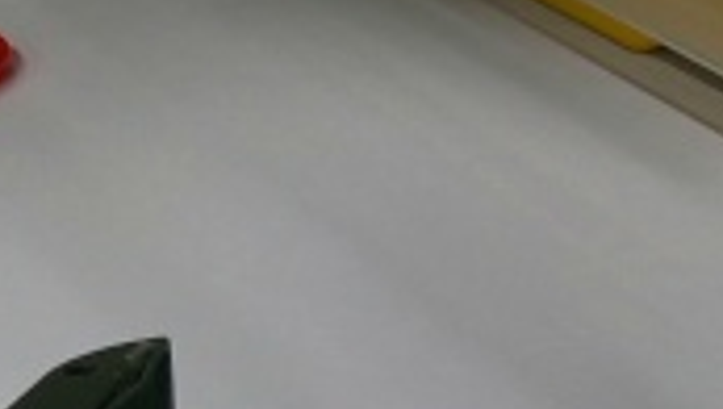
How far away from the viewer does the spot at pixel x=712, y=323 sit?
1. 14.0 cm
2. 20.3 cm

2

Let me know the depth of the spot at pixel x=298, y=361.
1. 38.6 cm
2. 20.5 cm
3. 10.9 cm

2

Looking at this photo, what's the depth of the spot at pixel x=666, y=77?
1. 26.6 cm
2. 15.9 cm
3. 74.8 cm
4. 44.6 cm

1

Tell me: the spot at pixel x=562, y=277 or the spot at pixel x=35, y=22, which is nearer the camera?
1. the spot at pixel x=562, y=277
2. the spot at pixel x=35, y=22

1

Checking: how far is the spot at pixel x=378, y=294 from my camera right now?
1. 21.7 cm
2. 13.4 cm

1

